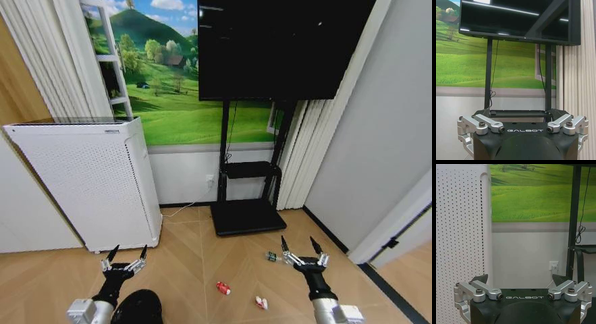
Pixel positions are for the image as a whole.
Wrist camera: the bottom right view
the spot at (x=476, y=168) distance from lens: 56.5 cm
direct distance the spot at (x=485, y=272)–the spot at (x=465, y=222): 25.1 cm
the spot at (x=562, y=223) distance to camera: 117.6 cm
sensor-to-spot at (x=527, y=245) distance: 118.4 cm
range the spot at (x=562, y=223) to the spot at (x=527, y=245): 34.8 cm
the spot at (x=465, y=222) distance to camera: 59.7 cm
